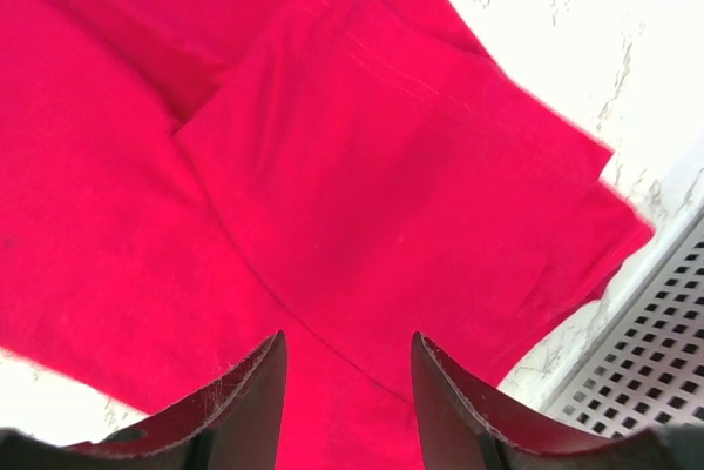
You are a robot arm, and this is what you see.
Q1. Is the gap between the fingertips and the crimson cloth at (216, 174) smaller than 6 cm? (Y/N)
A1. N

